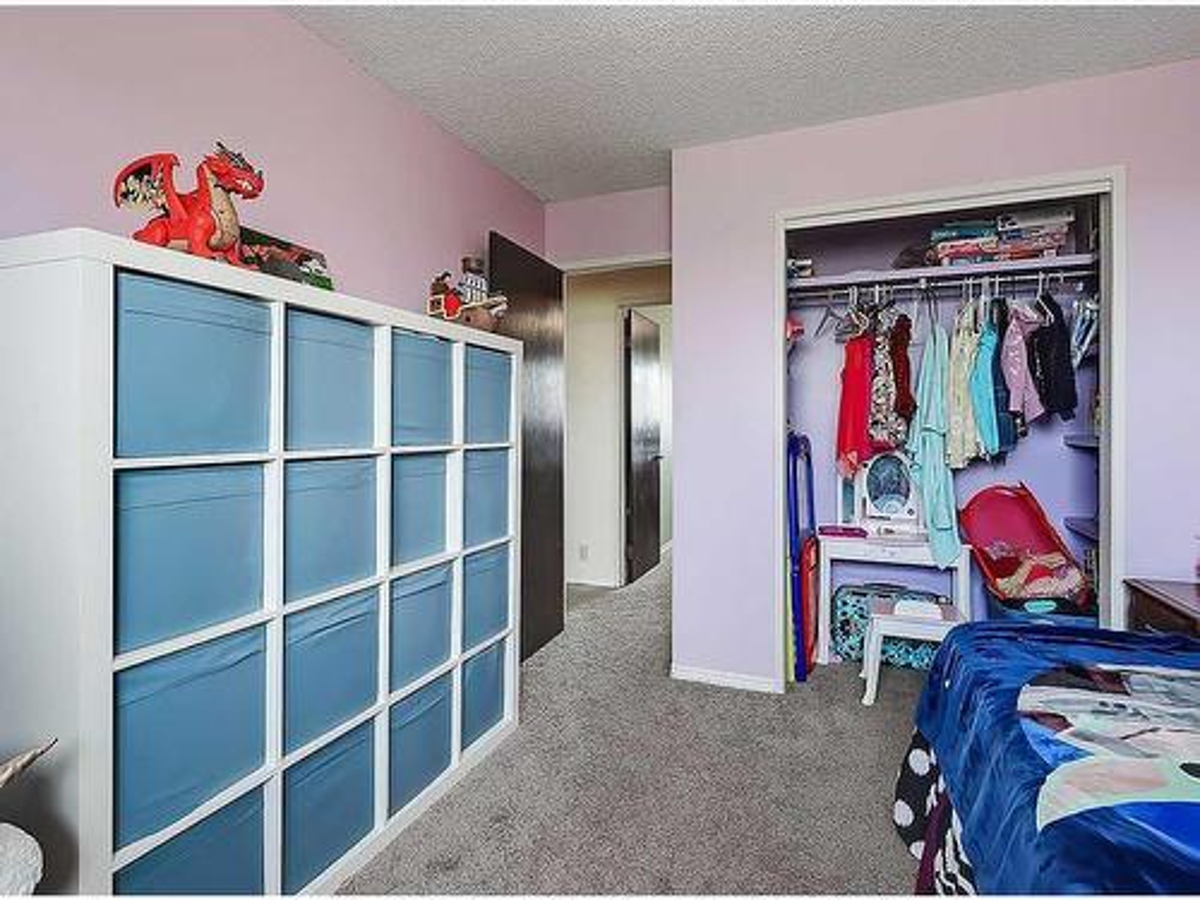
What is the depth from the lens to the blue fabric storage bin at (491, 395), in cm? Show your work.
Edges: (489, 349), (487, 443)
Physical size parallel to the image plane ≈ 34.0 cm
Size in pixels = √((489 - 487)² + (443 - 349)²) = 94 px
Focal length ≈ 600 px
Depth = focal length × physical size / size in pixels = 600 × 34.0 / 94 = 217.0 cm
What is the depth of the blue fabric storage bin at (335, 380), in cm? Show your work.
Edges: (330, 315), (330, 449)
Physical size parallel to the image plane ≈ 33.7 cm
Size in pixels = 449 - 315 = 134 px
Depth = focal length × physical size / size in pixels = 600 × 33.7 / 134 = 150.9 cm
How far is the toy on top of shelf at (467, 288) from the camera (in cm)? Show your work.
Edges: (427, 300), (508, 300)
Physical size parallel to the image plane ≈ 30.3 cm
Size in pixels = 508 - 427 = 81 px
Depth = focal length × physical size / size in pixels = 600 × 30.3 / 81 = 224.4 cm
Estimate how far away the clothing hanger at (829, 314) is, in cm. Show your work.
Edges: (832, 296), (816, 337)
Physical size parallel to the image plane ≈ 23.7 cm
Size in pixels = √((832 - 816)² + (337 - 296)²) = 44 px
Depth = focal length × physical size / size in pixels = 600 × 23.7 / 44 = 323.2 cm
